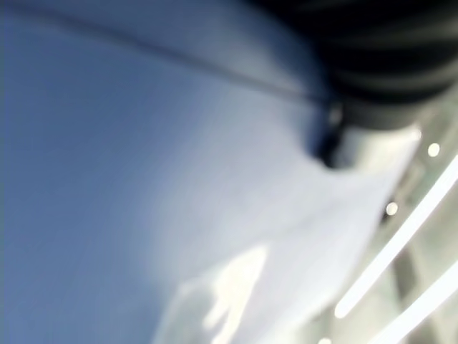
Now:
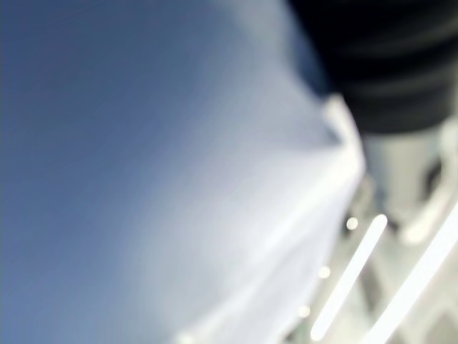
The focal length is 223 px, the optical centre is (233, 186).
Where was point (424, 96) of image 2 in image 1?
moved
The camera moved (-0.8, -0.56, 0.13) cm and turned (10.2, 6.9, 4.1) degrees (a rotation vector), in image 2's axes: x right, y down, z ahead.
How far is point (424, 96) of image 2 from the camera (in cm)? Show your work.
Same point in image 1: it moved, so can't triangulate
Estimated depth ≈ 6.5 cm
